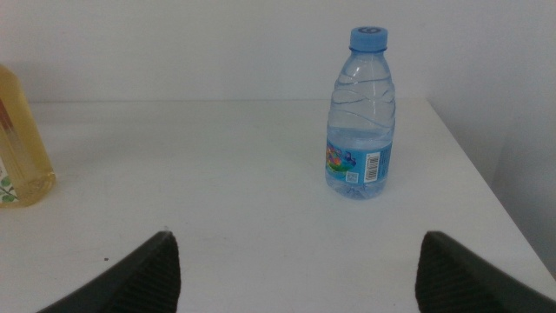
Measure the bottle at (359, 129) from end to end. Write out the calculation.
Real size ≈ 16.2 cm
Opposite edges: (351, 197), (373, 26)
Size in the image = √((373 − 351)² + (197 − 26)²) = 172 px
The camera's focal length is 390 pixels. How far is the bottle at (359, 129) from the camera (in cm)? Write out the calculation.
Distance = focal length × real size / size in the image = 390 × 16.2 / 172 = 36.7 cm
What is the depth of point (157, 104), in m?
0.631
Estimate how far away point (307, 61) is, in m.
0.591
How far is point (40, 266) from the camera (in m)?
0.332
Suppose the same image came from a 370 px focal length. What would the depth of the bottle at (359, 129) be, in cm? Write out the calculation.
Distance = focal length × real size / size in the image = 370 × 16.2 / 172 = 34.8 cm
